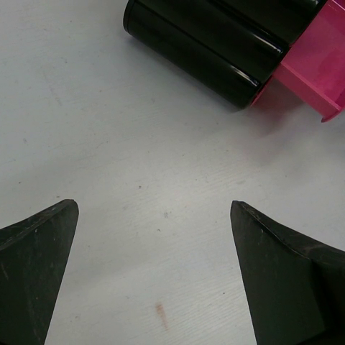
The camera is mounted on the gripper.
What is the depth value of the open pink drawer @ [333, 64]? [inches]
approx. 13.4 in
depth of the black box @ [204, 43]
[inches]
approx. 12.5 in
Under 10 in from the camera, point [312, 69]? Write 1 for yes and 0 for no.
0
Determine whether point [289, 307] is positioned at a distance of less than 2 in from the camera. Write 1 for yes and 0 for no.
0
